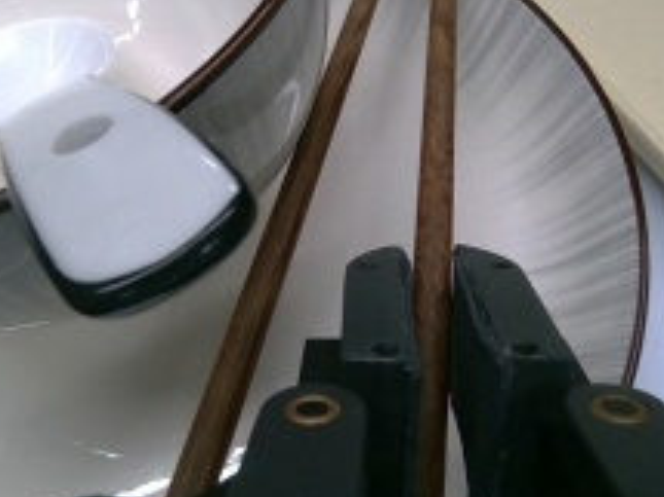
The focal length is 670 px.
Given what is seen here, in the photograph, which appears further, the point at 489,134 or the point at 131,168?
the point at 489,134

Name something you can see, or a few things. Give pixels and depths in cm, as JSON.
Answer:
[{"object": "plate", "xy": [538, 158], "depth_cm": 13.8}, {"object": "white spoon", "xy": [106, 199], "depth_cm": 5.7}]

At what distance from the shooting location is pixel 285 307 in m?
0.138

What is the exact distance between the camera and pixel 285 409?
0.069 meters

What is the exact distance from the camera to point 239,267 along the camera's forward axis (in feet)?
0.474

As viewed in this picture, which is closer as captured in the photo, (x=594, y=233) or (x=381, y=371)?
(x=381, y=371)

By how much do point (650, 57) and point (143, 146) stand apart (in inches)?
5.84

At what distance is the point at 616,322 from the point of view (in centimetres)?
10.8

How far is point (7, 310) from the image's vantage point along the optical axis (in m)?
0.093

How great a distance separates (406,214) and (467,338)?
0.064 metres

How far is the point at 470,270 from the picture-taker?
0.094 m

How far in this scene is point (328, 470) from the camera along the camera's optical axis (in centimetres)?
6.0

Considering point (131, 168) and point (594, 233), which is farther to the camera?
point (594, 233)

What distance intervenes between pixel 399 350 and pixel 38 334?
0.311 ft

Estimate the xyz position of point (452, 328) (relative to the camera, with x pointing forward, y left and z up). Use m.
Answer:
(0.092, -0.017, -0.011)

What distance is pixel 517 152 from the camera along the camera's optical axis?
0.142m

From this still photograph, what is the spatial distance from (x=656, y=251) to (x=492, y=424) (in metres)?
0.089

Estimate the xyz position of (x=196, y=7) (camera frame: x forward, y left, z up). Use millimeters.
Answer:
(148, 29, 52)
